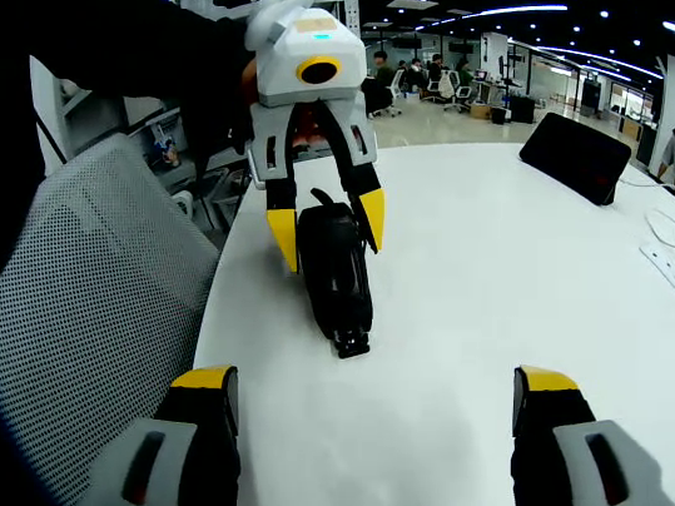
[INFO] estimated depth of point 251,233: 344 millimetres
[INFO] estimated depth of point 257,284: 265 millimetres
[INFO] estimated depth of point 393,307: 218 millimetres
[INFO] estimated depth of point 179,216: 280 millimetres
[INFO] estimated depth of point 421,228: 298 millimetres
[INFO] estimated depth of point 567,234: 248 millimetres
